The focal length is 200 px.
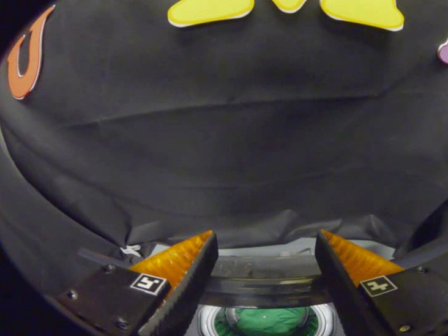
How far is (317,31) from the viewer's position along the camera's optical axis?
19.7cm

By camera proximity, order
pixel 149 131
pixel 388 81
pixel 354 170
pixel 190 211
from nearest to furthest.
pixel 388 81
pixel 149 131
pixel 354 170
pixel 190 211

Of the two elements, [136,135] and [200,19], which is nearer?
[200,19]

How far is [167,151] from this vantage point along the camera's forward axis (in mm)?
444

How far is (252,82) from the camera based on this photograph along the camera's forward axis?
0.292 metres

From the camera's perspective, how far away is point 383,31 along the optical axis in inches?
6.27

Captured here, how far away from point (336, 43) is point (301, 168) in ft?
1.188

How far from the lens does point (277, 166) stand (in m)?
0.482

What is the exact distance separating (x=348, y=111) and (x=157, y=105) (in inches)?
14.73

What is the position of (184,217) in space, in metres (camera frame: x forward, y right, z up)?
(0.783, -0.171, -0.231)

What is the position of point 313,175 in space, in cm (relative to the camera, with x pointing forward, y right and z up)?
(50.8, 24.7, -2.4)

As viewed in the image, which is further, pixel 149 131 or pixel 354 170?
pixel 354 170

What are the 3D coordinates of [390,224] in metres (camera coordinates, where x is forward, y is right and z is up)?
(0.655, 0.770, -0.337)

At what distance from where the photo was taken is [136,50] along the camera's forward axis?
243mm

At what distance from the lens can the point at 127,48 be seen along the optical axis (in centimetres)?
23.7

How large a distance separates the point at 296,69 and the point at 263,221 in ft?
2.230

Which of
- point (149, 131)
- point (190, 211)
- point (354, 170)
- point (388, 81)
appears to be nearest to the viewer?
point (388, 81)

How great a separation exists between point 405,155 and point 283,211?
19.71 inches

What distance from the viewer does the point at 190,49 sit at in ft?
0.809

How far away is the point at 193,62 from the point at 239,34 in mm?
88

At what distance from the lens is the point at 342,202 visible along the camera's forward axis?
645 mm

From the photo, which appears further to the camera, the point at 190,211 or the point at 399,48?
the point at 190,211

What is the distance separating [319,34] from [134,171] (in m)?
0.557
